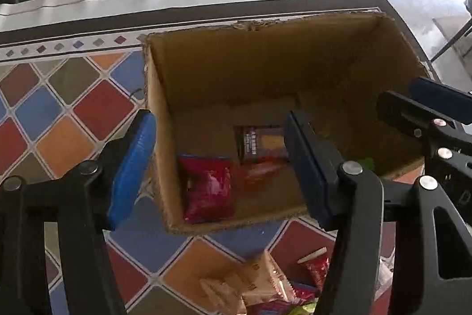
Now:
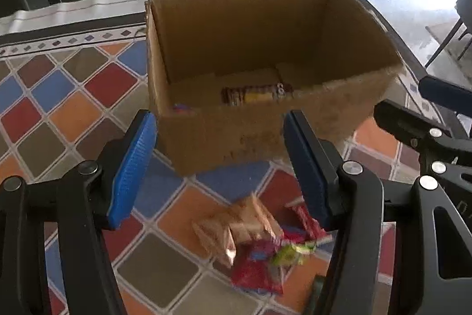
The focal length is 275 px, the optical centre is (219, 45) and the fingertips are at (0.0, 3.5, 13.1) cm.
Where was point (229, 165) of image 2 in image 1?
[241, 224]
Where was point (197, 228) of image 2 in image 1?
[205, 286]
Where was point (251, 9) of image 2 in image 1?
[278, 43]
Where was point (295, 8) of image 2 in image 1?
[326, 40]
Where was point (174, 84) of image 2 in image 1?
[178, 115]
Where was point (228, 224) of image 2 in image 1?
[241, 293]
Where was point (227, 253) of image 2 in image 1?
out of view
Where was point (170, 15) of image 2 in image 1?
[173, 52]
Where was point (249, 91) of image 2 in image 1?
[265, 130]
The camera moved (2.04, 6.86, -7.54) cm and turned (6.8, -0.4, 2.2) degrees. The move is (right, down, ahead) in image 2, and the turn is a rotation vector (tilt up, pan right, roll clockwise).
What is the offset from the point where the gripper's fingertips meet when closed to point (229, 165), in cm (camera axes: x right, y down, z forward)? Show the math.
In image 1: (241, 224)
Lens distortion: too large to triangulate
Estimated depth ≈ 28.4 cm
Right of the camera ≈ 1.2 cm
Down from the camera ≈ 13.2 cm
From the fingertips = (right, down, depth) - fingertips = (1.2, 13.2, 28.4) - (0.0, 3.5, 13.1) = (1.2, 9.7, 15.3) cm
Between the fingers? no
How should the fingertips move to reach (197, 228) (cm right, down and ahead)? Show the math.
In image 1: (205, 286)
Lens distortion: too large to triangulate
Estimated depth ≈ 23.7 cm
Right of the camera ≈ -2.3 cm
Down from the camera ≈ 18.9 cm
From the fingertips = (right, down, depth) - fingertips = (-2.3, 18.9, 23.7) - (0.0, 3.5, 13.1) = (-2.3, 15.4, 10.6) cm
Between the fingers? no
